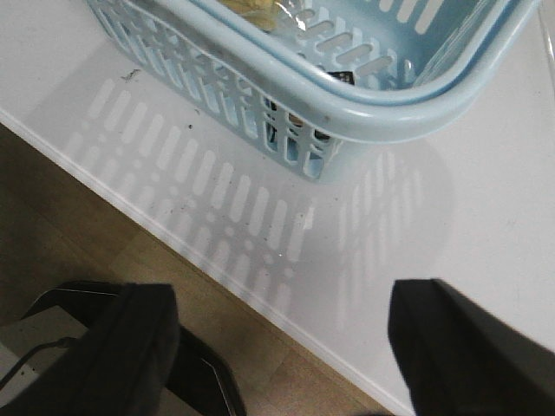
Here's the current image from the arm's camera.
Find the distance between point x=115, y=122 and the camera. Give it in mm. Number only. 381
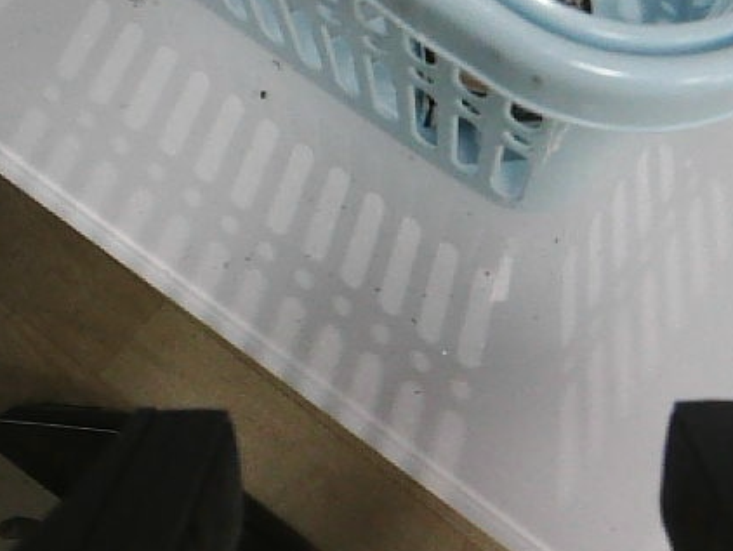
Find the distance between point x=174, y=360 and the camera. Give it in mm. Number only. 1168
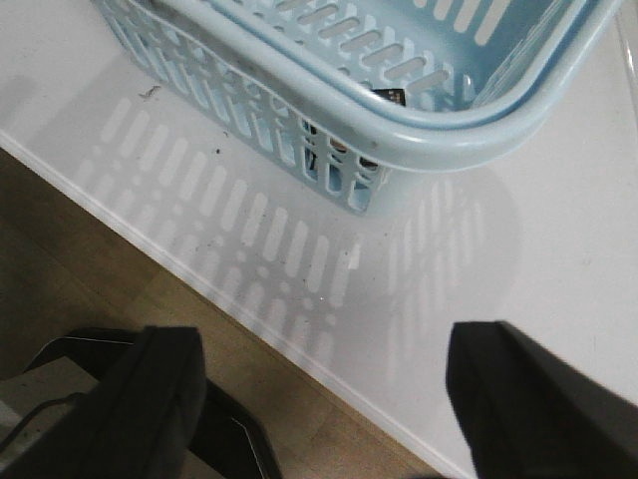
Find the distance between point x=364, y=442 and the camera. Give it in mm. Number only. 1062
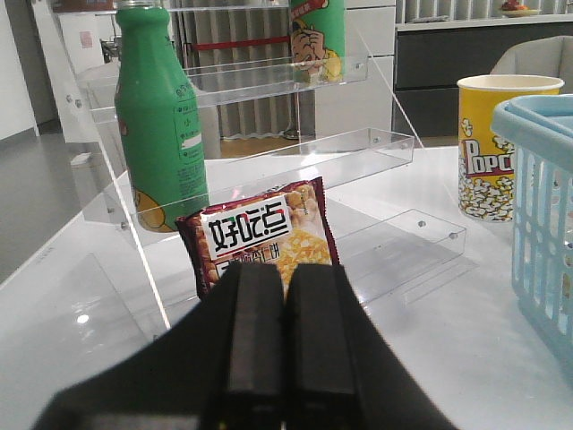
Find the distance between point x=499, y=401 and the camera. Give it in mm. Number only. 320
